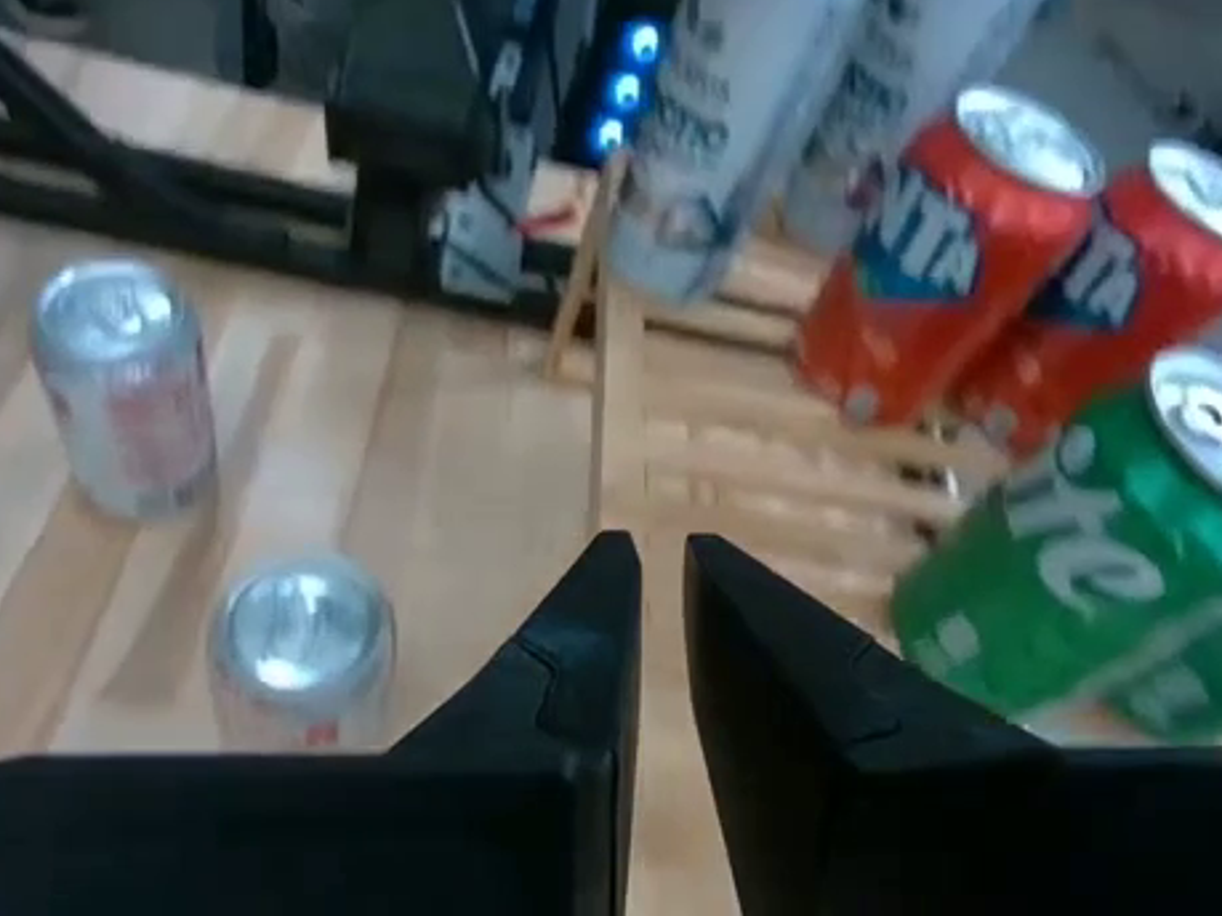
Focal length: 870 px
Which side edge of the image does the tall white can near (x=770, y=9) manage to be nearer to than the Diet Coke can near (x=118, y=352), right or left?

Right.

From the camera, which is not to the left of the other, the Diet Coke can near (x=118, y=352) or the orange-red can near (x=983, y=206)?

The orange-red can.

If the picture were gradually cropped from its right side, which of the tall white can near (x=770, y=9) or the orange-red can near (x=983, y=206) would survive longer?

The tall white can.

